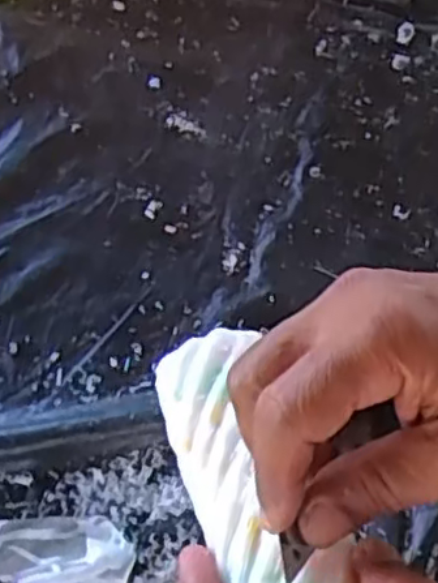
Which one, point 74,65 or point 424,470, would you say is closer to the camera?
point 424,470

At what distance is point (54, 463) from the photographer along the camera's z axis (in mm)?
542

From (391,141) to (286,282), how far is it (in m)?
0.14

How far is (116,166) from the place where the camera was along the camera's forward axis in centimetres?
61.8

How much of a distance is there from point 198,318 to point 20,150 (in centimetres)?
19.9

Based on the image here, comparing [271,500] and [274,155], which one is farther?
[274,155]

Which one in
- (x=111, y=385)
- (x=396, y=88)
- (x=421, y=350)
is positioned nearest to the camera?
(x=421, y=350)

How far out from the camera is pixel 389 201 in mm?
583

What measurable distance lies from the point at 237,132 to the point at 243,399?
384 mm

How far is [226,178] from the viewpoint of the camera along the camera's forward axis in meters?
0.60

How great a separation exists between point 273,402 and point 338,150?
39.5cm

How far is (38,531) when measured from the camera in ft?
1.73

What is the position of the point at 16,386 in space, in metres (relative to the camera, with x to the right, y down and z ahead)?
(-0.141, 0.066, 0.567)

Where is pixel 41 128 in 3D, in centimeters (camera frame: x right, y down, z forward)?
(-13.8, -12.7, 62.7)

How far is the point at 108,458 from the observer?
1.772 feet

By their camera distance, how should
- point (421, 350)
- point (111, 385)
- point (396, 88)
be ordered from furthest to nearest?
1. point (396, 88)
2. point (111, 385)
3. point (421, 350)

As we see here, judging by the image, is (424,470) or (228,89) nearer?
(424,470)

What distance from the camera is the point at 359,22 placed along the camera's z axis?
2.058 ft

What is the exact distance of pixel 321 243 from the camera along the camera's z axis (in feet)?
1.88

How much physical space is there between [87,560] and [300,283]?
228 mm

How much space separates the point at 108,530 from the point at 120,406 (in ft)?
0.26

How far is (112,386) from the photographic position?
555 mm

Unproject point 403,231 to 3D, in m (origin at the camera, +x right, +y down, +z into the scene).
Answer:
(0.134, -0.043, 0.573)
